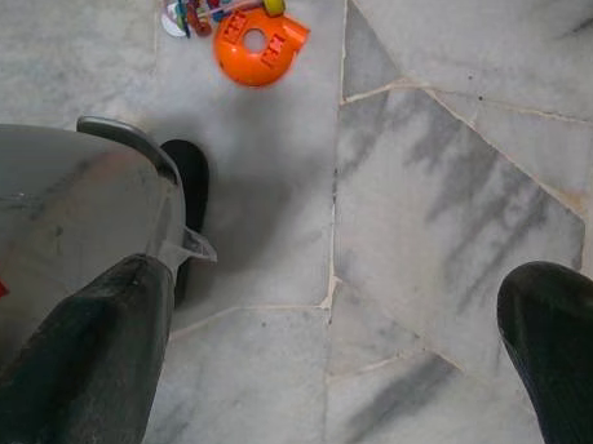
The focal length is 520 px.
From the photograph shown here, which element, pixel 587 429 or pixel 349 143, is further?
pixel 349 143

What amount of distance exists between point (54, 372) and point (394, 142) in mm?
596

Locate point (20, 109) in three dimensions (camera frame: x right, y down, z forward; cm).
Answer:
(-31.2, -12.7, 58.8)

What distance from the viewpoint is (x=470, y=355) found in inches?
26.19

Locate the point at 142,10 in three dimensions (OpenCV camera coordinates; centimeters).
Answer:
(-17.0, -23.2, 58.3)

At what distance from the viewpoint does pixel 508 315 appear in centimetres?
9.8

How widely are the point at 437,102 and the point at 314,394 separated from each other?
1.270 ft

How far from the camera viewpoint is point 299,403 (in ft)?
2.133

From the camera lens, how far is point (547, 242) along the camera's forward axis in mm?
658

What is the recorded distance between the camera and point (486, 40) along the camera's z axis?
621 mm

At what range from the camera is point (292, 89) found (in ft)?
1.990

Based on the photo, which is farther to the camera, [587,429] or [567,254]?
[567,254]

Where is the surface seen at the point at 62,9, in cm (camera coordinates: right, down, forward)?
(-25.7, -23.3, 58.0)

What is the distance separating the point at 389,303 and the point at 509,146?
24.0cm

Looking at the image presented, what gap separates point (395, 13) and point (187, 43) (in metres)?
0.238

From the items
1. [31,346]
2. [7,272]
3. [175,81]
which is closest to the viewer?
[31,346]

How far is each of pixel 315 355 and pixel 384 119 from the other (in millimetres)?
299

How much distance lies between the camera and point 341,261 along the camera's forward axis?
63.7 cm

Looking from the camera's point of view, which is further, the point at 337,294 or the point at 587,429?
the point at 337,294

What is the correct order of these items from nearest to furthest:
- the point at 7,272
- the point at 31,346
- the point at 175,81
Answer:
the point at 31,346 → the point at 7,272 → the point at 175,81

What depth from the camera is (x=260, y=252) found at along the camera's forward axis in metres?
0.626

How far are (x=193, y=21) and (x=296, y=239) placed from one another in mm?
269

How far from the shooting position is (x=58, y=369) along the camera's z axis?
0.060 m
